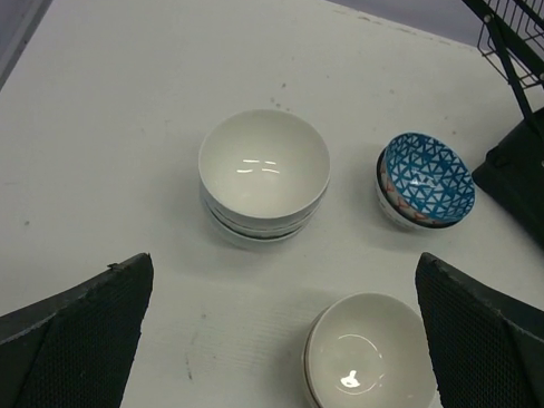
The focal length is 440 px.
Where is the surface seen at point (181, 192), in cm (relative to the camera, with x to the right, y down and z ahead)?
(-9.8, -1.2, 48.1)

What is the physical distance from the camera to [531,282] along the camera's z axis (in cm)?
51.8

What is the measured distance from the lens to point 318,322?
35.5 cm

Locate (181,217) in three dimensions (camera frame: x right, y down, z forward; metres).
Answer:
(-0.095, 0.015, 0.467)

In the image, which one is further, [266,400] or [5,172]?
[5,172]

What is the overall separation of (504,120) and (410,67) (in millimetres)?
167

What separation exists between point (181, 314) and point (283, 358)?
10.7 centimetres

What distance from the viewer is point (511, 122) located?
650mm

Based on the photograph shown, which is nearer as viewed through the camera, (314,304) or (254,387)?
(254,387)

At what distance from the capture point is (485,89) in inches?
26.48

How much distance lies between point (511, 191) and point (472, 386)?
1.690 feet

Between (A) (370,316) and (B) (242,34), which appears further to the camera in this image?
(B) (242,34)

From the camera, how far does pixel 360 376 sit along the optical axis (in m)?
0.402

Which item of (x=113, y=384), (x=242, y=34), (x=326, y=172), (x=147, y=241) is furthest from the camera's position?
(x=242, y=34)

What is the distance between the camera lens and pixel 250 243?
1.390ft

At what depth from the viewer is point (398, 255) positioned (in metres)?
0.499

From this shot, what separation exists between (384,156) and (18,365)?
431 millimetres

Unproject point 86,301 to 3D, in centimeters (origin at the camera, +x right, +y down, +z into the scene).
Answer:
(-4.5, 2.4, 10.7)

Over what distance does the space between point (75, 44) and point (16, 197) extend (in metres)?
0.216

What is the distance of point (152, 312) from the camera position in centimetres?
41.6

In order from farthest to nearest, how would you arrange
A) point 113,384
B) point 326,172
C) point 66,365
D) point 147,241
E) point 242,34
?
point 242,34 → point 147,241 → point 326,172 → point 113,384 → point 66,365

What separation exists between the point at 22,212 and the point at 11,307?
94mm

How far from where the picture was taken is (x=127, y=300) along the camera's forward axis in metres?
0.128
